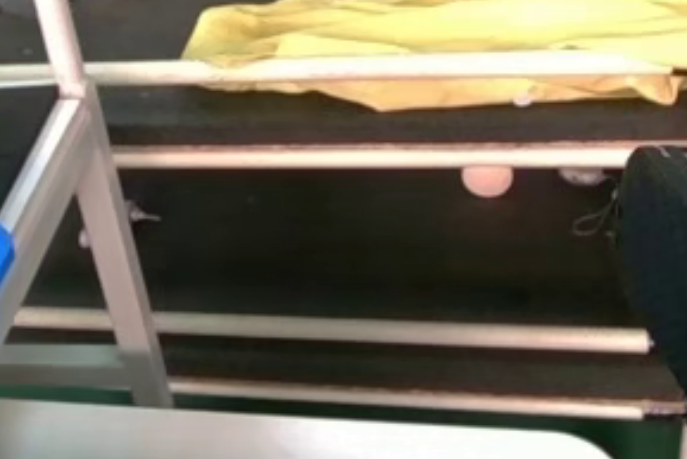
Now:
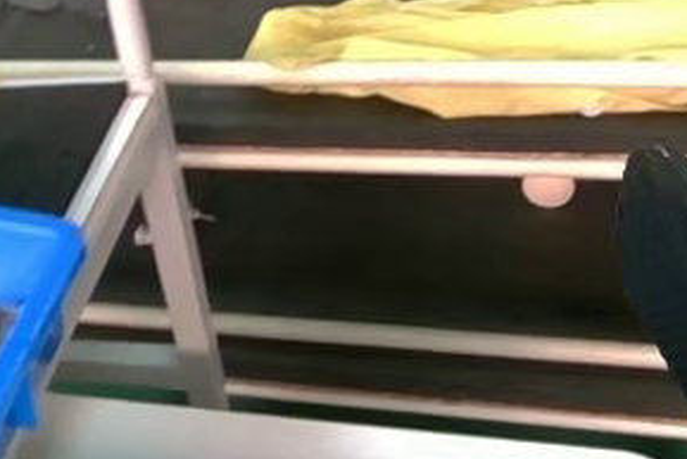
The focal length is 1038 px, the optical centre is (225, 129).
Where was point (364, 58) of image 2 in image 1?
[299, 54]
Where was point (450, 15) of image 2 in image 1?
[383, 10]
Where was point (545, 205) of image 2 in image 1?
[484, 195]
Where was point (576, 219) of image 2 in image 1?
[515, 208]
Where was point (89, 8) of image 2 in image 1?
[23, 12]
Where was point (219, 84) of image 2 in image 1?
[156, 84]
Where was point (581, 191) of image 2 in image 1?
[518, 179]
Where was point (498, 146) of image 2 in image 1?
[434, 138]
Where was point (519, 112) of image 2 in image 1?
[453, 104]
